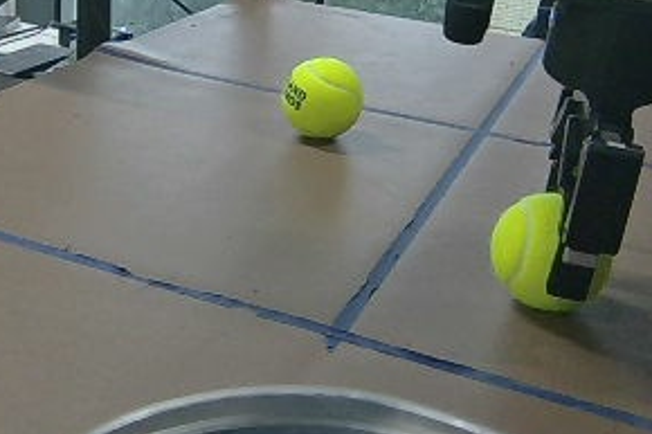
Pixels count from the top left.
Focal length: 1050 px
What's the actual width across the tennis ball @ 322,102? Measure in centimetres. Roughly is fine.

7 centimetres

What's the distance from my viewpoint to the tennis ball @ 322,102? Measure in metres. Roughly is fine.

0.85 metres

